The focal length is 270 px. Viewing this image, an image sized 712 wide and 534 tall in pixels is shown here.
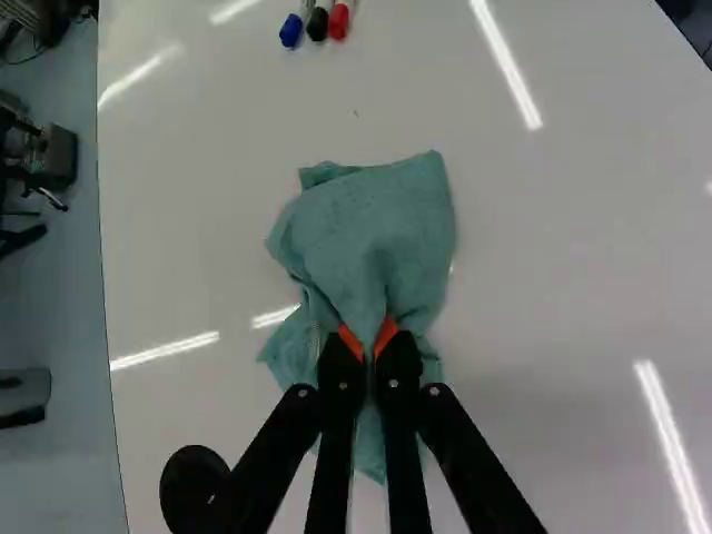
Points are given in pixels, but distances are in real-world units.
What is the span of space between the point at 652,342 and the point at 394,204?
19.5 cm

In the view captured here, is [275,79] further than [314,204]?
Yes

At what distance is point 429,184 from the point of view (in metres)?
0.214

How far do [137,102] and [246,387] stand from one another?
39.8cm

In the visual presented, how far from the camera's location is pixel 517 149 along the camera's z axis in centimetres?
20.9

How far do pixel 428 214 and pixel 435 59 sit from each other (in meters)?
0.153

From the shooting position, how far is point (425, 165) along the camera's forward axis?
0.717 ft

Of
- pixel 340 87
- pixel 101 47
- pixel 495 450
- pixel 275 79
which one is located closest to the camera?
pixel 495 450

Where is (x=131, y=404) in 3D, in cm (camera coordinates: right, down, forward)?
(-24.4, 13.3, 27.2)

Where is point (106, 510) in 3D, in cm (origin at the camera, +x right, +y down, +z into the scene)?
(-121.9, 109.4, 117.9)

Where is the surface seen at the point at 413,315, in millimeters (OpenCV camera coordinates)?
(35, 29, 199)

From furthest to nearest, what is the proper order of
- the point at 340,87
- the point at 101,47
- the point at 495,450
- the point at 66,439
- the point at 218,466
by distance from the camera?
the point at 66,439 > the point at 101,47 > the point at 340,87 > the point at 218,466 > the point at 495,450

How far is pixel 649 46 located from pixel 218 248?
40.9 centimetres

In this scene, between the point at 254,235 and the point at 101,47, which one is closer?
the point at 254,235

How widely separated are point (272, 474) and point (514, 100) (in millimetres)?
291

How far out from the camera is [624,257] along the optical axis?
0.588 feet

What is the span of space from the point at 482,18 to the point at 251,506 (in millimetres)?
370

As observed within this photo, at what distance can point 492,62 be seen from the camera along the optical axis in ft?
0.739

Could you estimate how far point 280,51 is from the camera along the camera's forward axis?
0.953ft

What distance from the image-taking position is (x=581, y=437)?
0.171m

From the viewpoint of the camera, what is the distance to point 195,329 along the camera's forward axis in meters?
0.264

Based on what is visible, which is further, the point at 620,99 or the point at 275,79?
the point at 275,79

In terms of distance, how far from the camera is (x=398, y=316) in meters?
0.195
